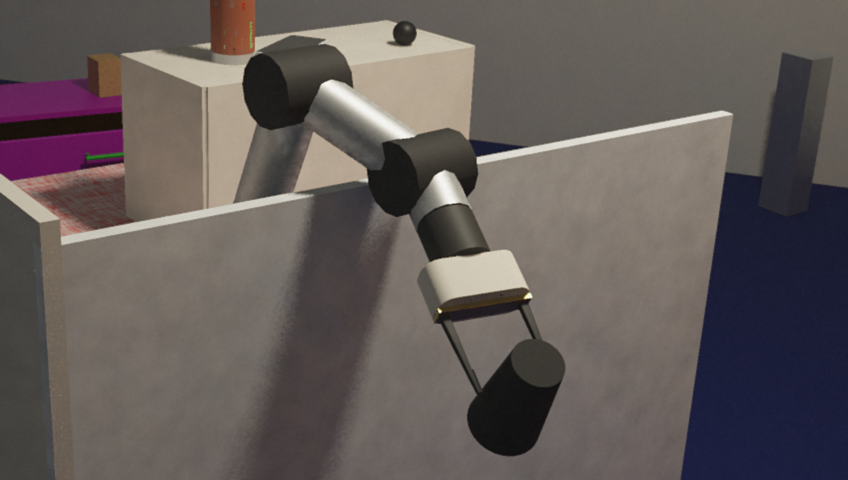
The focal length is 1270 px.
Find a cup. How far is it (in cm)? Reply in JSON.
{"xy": [517, 399], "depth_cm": 119.6}
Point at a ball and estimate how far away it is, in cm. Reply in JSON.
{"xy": [404, 33], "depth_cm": 205.7}
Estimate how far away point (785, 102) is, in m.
4.37
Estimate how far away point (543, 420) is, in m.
1.23
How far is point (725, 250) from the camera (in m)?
4.13
